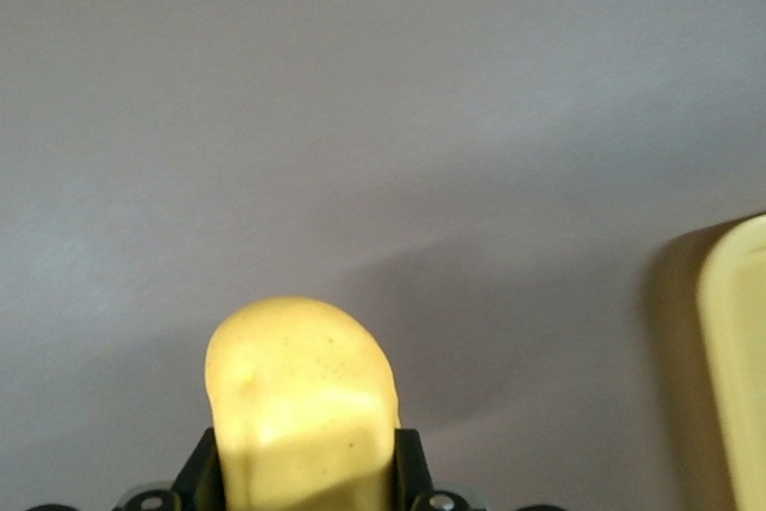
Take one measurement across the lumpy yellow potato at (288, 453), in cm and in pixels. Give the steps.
Actual span ≈ 4.6 cm
Edges: (220, 461), (395, 441)
Span in pixels = √((395 - 220)² + (461 - 441)²) = 176 px
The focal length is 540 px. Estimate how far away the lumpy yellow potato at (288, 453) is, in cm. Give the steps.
Depth = focal length × actual span / span in pixels = 540 × 4.6 / 176 = 14.1 cm
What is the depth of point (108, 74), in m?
0.26
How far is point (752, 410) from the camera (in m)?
0.28
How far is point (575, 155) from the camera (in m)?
0.27
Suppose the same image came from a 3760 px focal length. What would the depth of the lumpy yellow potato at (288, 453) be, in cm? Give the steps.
Depth = focal length × actual span / span in pixels = 3760 × 4.6 / 176 = 98.3 cm
